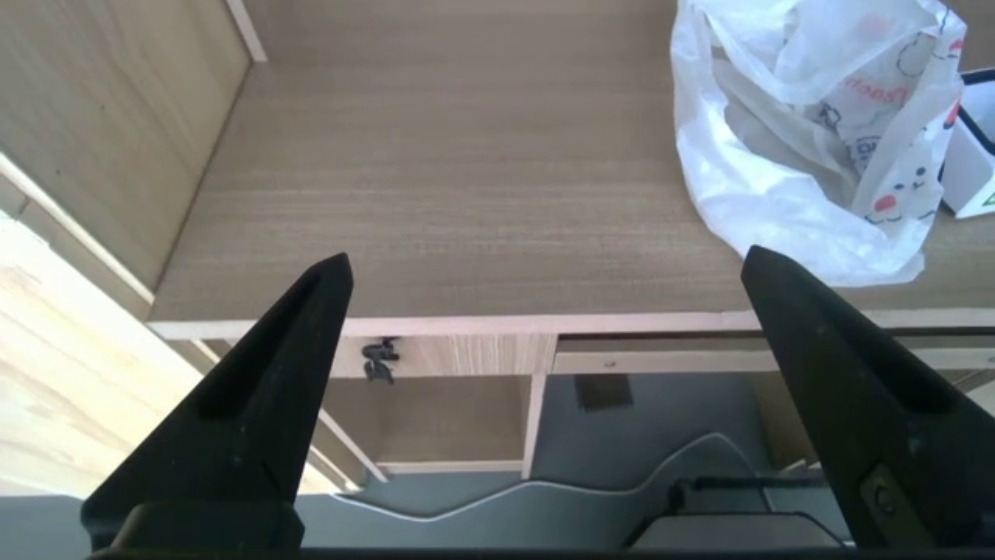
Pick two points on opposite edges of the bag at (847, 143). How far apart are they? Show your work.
Real size ~ 20.6 cm
Edges: (677, 143), (947, 143)
Size in the image = 947 - 677 = 270 px
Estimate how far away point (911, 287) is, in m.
0.389
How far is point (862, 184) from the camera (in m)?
0.390
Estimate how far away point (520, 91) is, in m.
0.512
